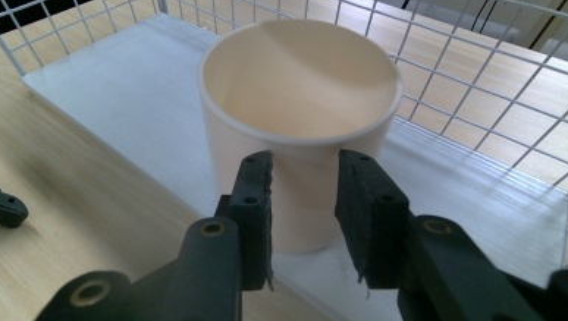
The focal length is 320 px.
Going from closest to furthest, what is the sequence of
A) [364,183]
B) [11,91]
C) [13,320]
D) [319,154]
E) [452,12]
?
[364,183] < [319,154] < [13,320] < [11,91] < [452,12]

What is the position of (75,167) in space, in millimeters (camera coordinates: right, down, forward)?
(-149, 5, 223)

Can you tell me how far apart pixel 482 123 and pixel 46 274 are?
329 mm

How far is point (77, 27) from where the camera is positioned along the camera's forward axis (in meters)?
0.347

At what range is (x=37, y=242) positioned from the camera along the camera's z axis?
0.186 meters

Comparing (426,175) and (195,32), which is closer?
(426,175)

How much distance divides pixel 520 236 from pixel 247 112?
0.177 m

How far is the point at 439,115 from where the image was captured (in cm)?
27.3

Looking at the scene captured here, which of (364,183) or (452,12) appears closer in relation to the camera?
(364,183)

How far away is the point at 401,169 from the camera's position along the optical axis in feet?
0.718

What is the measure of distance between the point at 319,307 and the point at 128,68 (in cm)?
25.1

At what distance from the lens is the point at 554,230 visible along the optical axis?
194mm

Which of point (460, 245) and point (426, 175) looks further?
point (426, 175)

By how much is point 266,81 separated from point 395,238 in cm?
12.8

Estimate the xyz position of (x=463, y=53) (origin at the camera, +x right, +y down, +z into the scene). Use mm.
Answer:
(193, -116, 345)

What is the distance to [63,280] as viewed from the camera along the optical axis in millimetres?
173

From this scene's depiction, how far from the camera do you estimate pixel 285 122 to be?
198 mm

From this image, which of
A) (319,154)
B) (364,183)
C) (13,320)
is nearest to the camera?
(364,183)

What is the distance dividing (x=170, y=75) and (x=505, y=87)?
0.313 m

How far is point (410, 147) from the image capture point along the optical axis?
0.232 m

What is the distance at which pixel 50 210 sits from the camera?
20.0 centimetres

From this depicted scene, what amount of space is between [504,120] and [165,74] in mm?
295

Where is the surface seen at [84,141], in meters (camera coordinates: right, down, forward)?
(-0.153, -0.015, 0.239)
